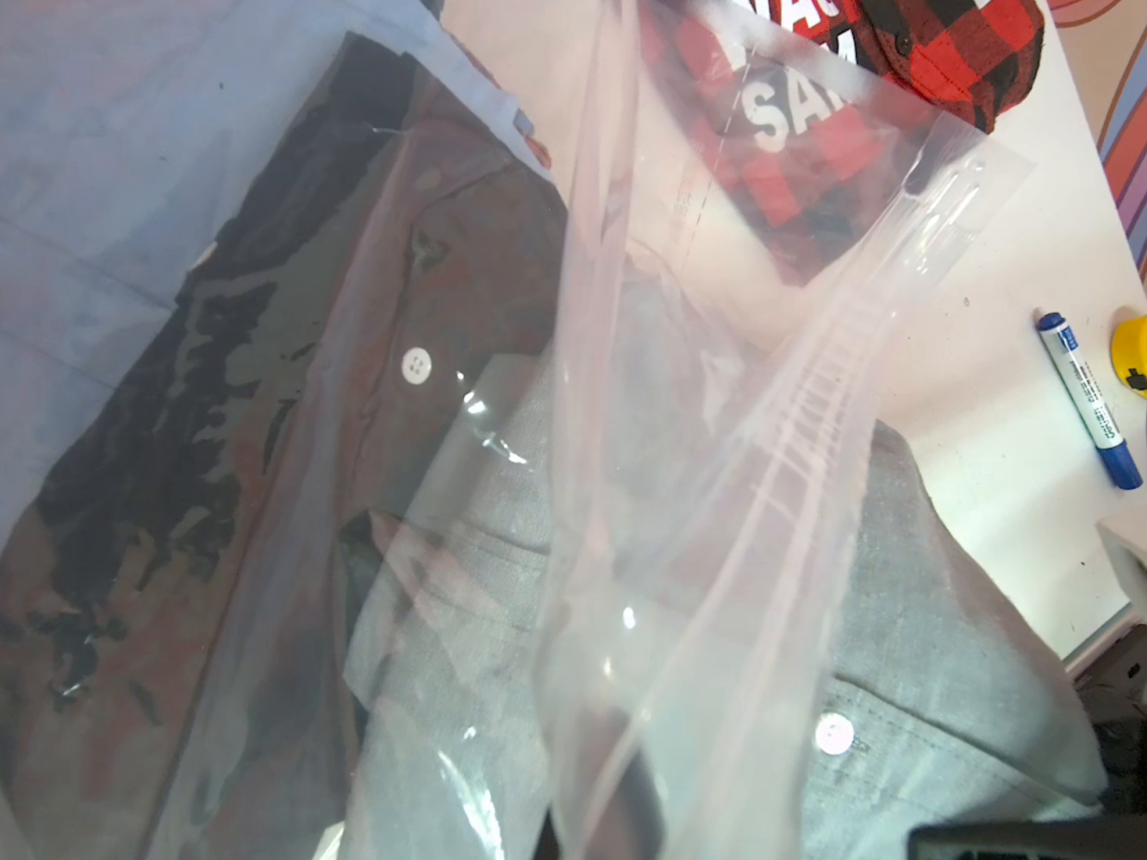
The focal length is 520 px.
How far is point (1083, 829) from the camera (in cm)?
15.6
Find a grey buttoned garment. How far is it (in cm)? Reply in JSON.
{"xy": [956, 733], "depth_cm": 17.8}
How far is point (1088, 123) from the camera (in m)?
0.50
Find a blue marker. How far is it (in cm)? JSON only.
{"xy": [1055, 330], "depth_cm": 39.3}
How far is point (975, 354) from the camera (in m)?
0.38
